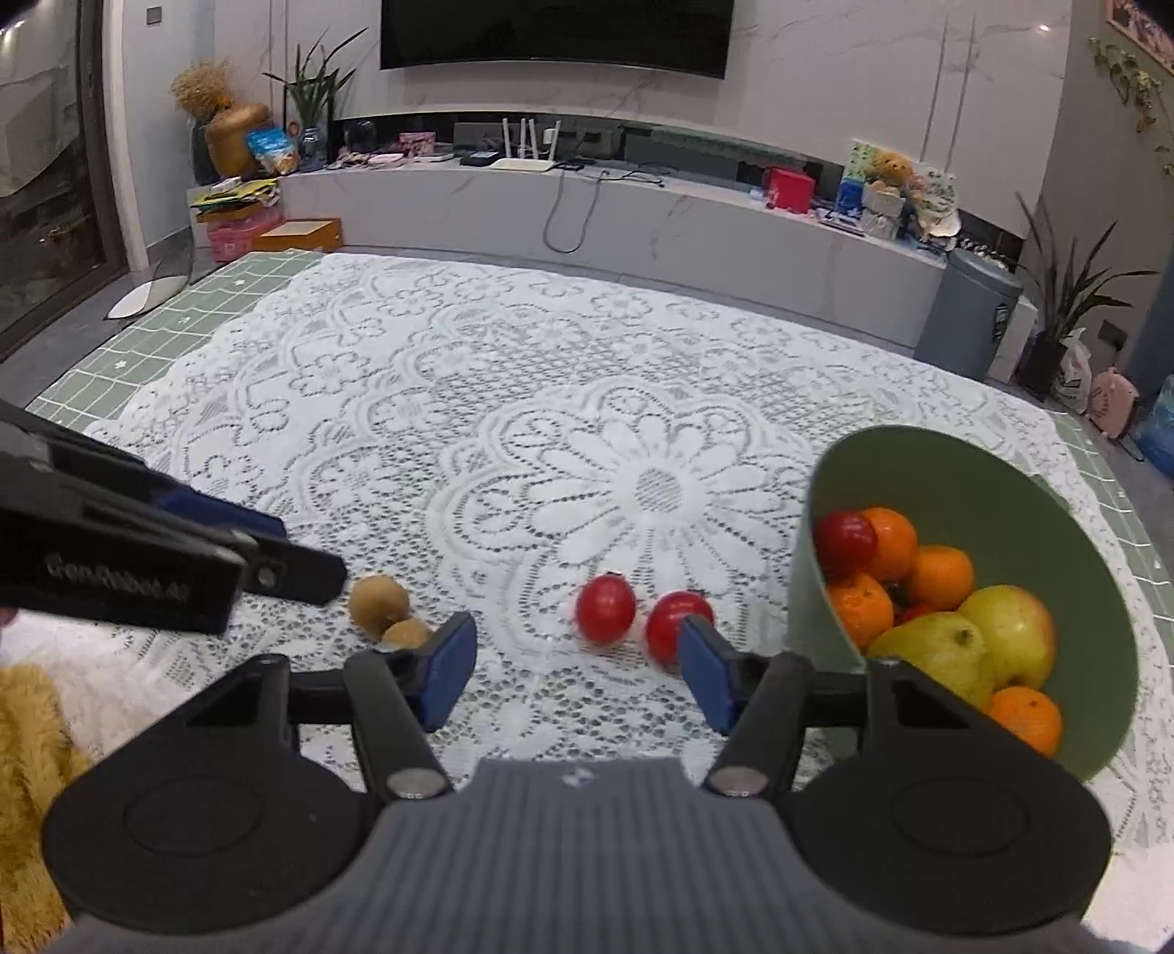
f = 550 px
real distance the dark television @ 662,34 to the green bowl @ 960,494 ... 1.75 m
